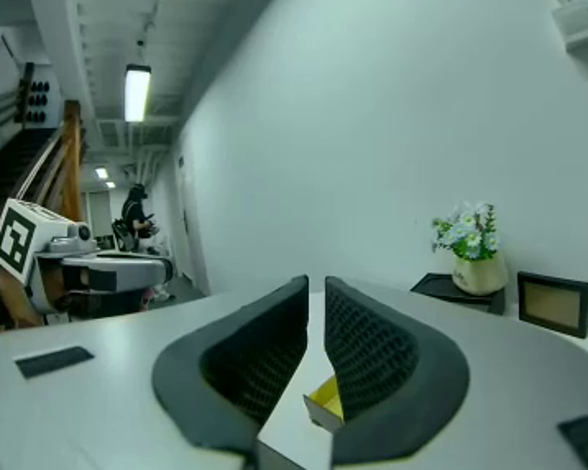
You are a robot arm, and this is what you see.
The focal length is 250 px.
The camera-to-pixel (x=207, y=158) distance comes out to 2.2 m.
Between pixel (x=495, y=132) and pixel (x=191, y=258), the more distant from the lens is pixel (x=191, y=258).
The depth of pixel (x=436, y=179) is 0.6 m.
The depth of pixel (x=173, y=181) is 3.8 m.
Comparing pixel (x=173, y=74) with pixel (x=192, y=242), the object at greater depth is pixel (x=192, y=242).
